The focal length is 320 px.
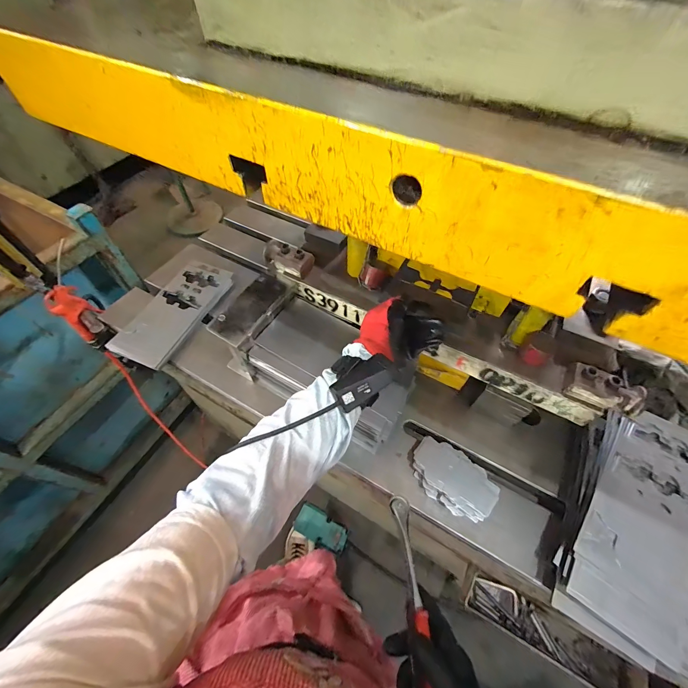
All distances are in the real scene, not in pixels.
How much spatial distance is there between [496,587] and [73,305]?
107.2cm

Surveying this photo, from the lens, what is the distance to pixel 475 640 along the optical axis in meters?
1.254

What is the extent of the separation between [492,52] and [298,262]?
1.369ft

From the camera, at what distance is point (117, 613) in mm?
193

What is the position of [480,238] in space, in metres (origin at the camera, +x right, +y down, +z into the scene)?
(0.094, -0.073, 0.224)

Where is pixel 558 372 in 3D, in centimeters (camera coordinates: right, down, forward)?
(32.8, 4.3, 49.4)

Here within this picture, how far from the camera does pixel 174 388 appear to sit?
149.2cm

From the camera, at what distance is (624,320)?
21.3 cm

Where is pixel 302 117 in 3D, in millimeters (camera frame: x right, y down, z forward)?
(-29, -158, 225)

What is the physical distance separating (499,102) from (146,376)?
1.480 m

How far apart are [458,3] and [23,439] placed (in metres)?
1.375

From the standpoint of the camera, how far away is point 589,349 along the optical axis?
1.733 feet

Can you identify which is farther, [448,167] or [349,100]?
[349,100]

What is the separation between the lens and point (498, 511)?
0.652 m

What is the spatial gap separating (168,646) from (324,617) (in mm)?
291

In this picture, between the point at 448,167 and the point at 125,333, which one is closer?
the point at 448,167

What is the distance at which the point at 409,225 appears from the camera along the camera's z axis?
0.247 meters

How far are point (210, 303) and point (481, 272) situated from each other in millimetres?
622

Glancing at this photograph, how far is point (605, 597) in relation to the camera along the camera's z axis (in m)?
0.404

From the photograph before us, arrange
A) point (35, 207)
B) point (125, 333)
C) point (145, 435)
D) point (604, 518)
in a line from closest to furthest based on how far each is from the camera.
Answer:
point (604, 518) < point (125, 333) < point (35, 207) < point (145, 435)

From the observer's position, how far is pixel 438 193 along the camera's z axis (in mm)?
216

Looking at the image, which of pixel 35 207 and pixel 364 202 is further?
pixel 35 207

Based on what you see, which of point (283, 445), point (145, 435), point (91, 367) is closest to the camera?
point (283, 445)
